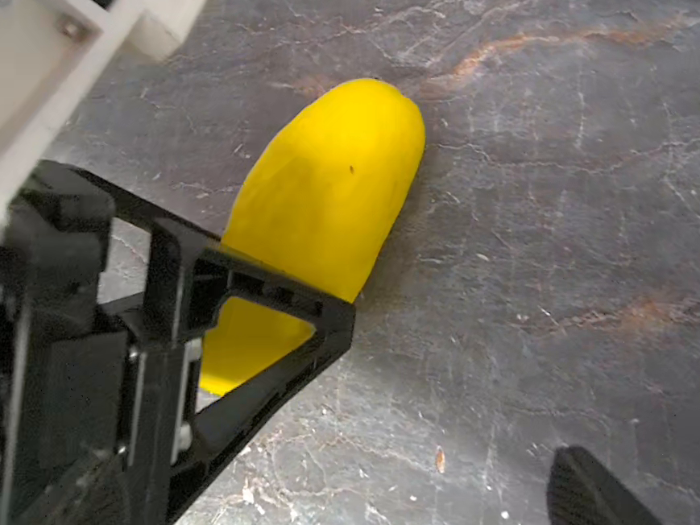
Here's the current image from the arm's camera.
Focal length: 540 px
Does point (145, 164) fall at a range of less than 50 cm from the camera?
Yes

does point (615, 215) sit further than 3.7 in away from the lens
Yes

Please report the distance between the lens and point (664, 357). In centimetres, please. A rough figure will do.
The distance between the lens and point (664, 357) is 18 cm.

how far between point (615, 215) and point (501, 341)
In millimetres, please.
The distance of point (615, 215) from point (501, 341) is about 57 mm.

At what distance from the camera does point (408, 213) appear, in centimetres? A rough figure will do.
In this image, the depth of point (408, 213) is roughly 22 cm.

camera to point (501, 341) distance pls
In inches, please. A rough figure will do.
Looking through the camera, point (501, 341) is about 8 in away.

